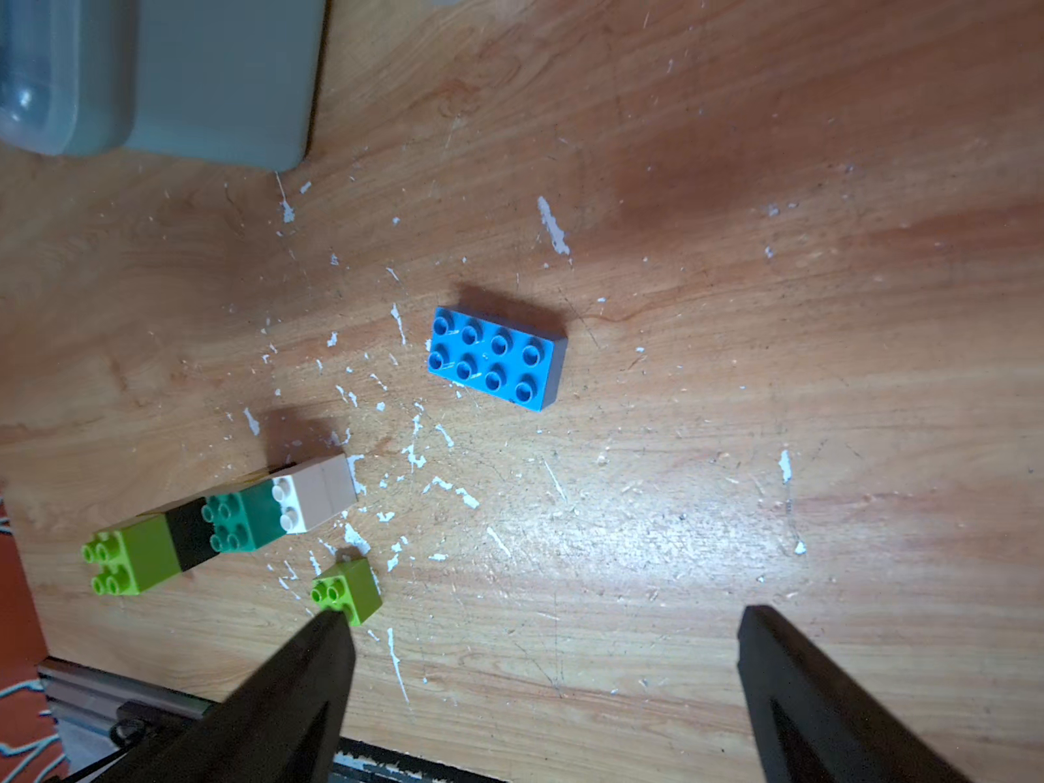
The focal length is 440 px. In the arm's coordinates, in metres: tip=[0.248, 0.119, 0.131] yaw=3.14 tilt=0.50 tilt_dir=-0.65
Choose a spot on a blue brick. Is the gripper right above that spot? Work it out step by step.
Blue brick: pixel (499, 360)
Spot straight below the gripper: (650, 456)
Error right in the image ≈ -0.068 m
Error up in the image ≈ 0.041 m
Image right, in the arm's axes = (cos(yaw), sin(yaw)) = (cos(3.14), sin(3.14)) = (-1.000, 0.002)
Image up, in the arm's axes = (-sin(yaw), cos(yaw)) = (-0.002, -1.000)
Move = error right · image right + error up · image up = -0.068 · (-1.000, 0.002) + 0.041 · (-0.002, -1.000) = (0.068, -0.041) m
Target = tip + move = (0.248, 0.119) + (0.068, -0.041) = (0.316, 0.078) m
Length of the move = √(0.068² + (-0.041)²) = 0.079 m
Lined up (within 0.02 m)? 0.079 ≥ 0.02, so no
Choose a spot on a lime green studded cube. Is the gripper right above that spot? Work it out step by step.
Lime green studded cube: pixel (342, 591)
Spot straight below the gripper: (650, 456)
Error right in the image ≈ -0.180 m
Error up in the image ≈ -0.100 m
Image right, in the arm's axes = (cos(yaw), sin(yaw)) = (cos(3.14), sin(3.14)) = (-1.000, 0.002)
Image up, in the arm's axes = (-sin(yaw), cos(yaw)) = (-0.002, -1.000)
Move = error right · image right + error up · image up = -0.180 · (-1.000, 0.002) + (-0.100) · (-0.002, -1.000) = (0.180, 0.100) m
Target = tip + move = (0.248, 0.119) + (0.180, 0.100) = (0.428, 0.219) m
Length of the move = √(0.180² + 0.100²) = 0.206 m
Lined up (within 0.02 m)? 0.206 ≥ 0.02, so no
